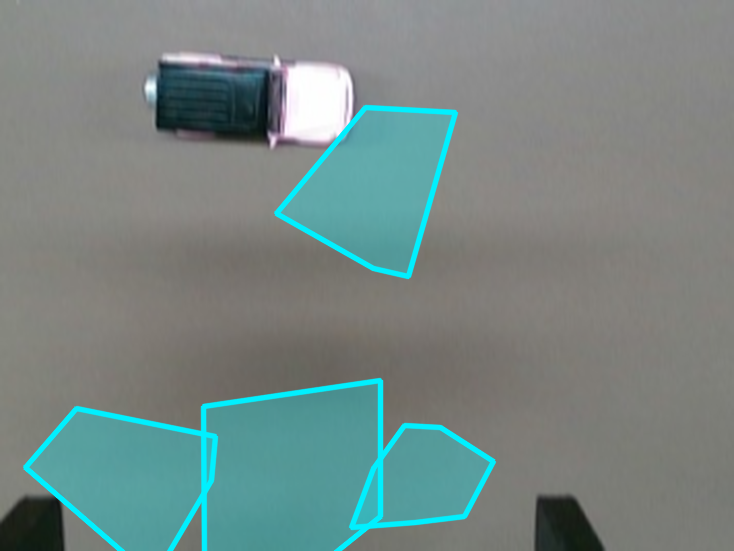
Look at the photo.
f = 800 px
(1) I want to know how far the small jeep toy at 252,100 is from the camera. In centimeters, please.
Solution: 49.0 centimetres
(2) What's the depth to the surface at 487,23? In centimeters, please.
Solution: 51.8 centimetres
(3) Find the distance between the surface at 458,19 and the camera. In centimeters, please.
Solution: 51.7 centimetres
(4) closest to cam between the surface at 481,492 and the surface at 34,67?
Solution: The surface at 34,67
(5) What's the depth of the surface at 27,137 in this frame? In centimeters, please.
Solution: 53.6 centimetres
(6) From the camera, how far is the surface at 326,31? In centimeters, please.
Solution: 51.9 centimetres
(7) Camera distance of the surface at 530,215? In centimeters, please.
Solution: 55.4 centimetres
